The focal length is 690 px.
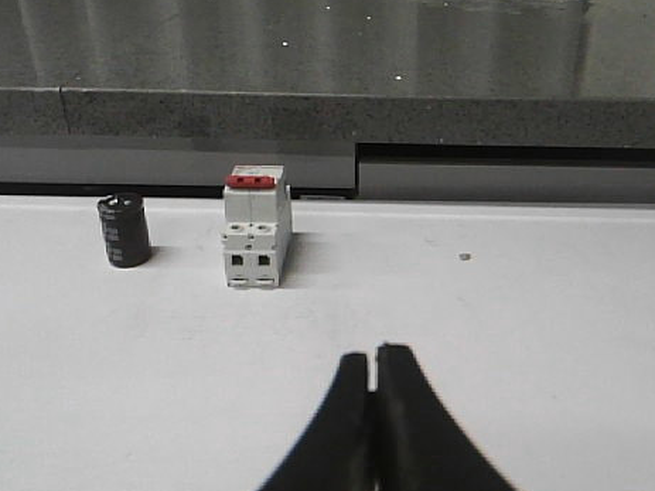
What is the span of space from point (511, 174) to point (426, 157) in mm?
72

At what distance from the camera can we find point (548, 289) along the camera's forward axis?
463mm

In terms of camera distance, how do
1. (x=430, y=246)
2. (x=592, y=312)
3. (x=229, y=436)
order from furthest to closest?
(x=430, y=246) → (x=592, y=312) → (x=229, y=436)

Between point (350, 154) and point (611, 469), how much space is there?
32.5cm

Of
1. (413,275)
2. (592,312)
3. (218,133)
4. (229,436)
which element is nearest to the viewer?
(229,436)

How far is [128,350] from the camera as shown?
42.5 centimetres

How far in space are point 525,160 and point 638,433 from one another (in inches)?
10.83

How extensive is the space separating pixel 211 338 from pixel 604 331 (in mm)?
240

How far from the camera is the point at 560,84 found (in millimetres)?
545

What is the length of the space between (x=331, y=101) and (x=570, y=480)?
1.051 feet

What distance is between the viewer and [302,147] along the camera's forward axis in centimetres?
57.3

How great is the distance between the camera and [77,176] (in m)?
0.608

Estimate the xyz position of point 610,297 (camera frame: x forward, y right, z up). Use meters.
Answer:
(0.453, 0.187, -0.035)

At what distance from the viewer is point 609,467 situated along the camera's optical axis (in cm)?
33.2

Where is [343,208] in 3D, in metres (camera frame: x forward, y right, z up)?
(0.575, 0.013, 0.030)

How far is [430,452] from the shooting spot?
0.267 ft

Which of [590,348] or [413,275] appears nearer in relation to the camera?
[590,348]

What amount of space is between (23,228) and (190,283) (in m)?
0.166

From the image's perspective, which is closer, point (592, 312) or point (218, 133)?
point (592, 312)

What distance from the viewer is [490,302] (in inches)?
17.82

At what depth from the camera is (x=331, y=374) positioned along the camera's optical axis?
39.8cm

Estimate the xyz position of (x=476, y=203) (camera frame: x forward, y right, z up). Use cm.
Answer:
(57.9, 12.5, 3.6)

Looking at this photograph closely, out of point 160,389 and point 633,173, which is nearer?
point 160,389
